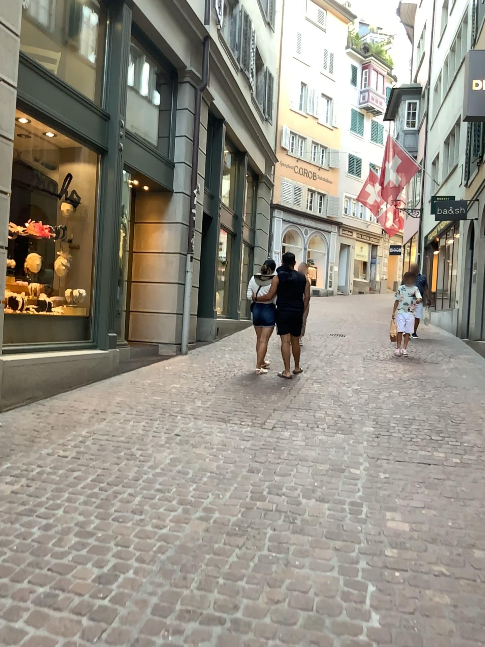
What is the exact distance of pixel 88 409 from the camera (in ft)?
15.7

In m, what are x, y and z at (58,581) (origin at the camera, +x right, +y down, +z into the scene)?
(-0.76, 1.10, 2.24)

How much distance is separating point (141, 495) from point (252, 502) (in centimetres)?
64

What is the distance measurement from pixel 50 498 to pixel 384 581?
1831 mm

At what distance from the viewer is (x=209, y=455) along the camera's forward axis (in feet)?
12.5

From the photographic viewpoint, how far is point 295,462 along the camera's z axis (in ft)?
12.3

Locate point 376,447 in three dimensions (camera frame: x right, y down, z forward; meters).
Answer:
(1.03, 1.00, 4.11)

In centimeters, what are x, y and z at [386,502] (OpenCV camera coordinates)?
(84, 108, 312)

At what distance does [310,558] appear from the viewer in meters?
2.49

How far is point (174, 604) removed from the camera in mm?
2129

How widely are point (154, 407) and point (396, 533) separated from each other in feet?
8.93

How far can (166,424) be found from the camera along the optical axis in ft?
14.6

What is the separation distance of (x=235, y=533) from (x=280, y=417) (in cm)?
218

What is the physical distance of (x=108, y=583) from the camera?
2.24 meters

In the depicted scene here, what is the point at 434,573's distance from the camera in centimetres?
240

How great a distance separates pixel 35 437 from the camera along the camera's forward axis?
403cm
